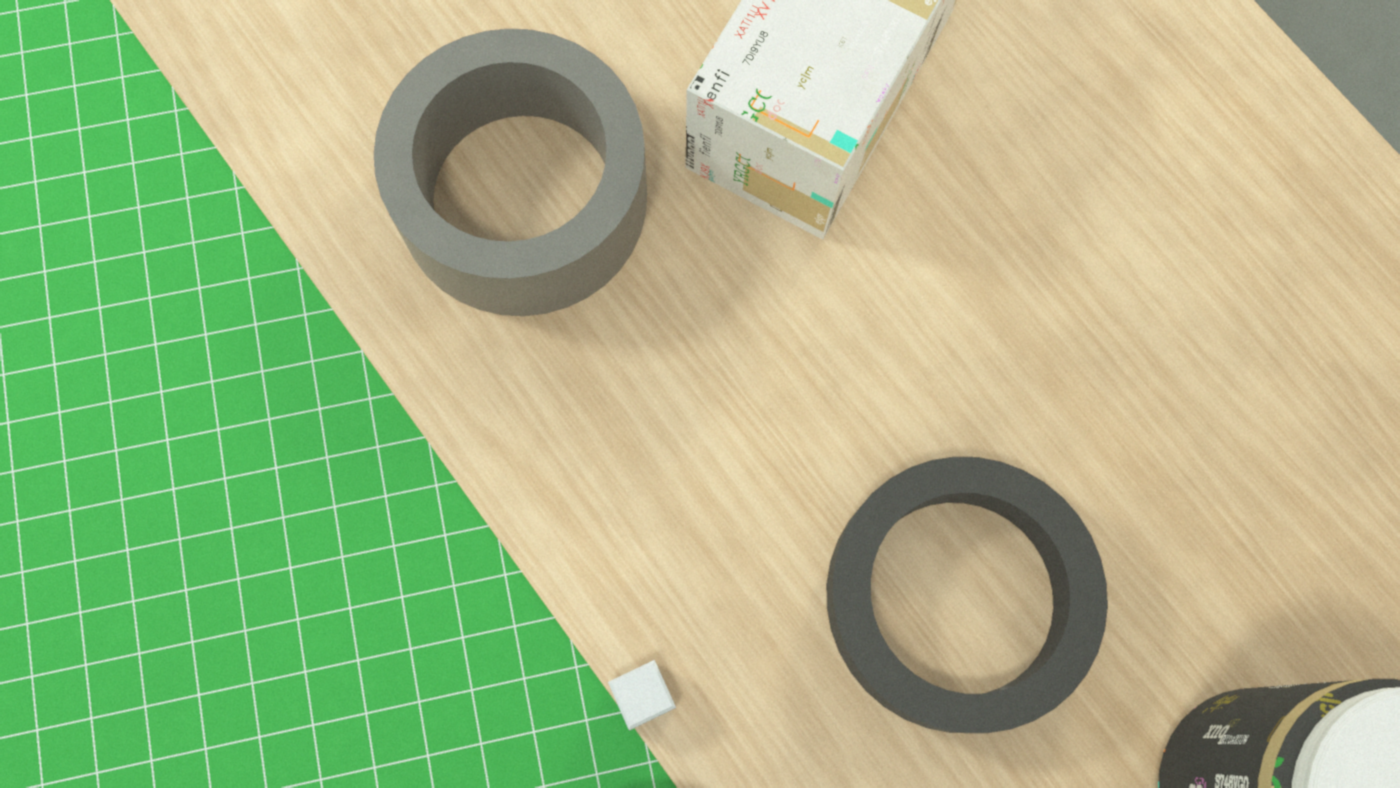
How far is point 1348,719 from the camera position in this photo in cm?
39.6

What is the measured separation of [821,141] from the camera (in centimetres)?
49.5

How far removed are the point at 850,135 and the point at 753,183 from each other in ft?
0.20

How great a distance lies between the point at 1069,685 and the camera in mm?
496

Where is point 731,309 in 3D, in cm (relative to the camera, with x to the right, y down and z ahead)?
(1.3, -3.5, 55.5)

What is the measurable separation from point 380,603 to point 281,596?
1.54 inches

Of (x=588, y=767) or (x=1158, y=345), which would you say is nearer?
(x=588, y=767)

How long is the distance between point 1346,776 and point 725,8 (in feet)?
1.28

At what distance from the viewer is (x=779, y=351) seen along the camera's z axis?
0.55 metres

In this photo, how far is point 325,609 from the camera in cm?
52.2

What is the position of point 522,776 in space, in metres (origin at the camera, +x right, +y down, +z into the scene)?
(-0.068, 0.147, 0.508)

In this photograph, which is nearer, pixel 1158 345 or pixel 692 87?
pixel 692 87

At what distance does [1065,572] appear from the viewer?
507 mm

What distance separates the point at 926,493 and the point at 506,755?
0.19 meters

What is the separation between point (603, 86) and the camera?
1.727 ft

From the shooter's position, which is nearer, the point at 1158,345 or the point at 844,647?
the point at 844,647

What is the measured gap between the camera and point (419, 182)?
1.736 ft

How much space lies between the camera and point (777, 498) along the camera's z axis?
53.5 cm

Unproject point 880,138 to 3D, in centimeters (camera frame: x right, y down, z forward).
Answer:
(7.8, -11.1, 57.4)

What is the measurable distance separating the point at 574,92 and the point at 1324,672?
37.6 centimetres

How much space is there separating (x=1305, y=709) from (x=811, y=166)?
25.3cm
